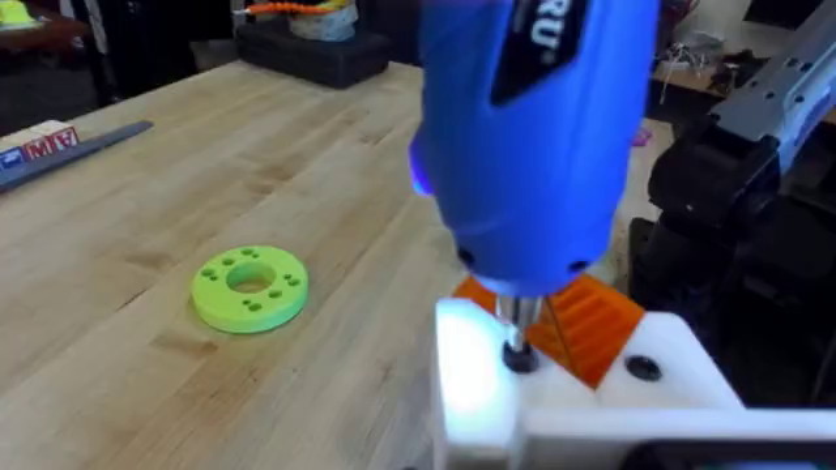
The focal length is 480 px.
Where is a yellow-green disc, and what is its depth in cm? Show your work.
Pixel: (251, 281)
Opposite edges: (192, 289), (307, 289)
Size in pixels = 307 - 192 = 115 px
Real size ~ 8.8 cm
Distance = focal length * real size / size in pixels = 480 * 8.8 / 115 = 36.7 cm
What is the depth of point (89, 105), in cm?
270.7
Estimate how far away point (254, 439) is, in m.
0.297
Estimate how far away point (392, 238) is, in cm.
48.5
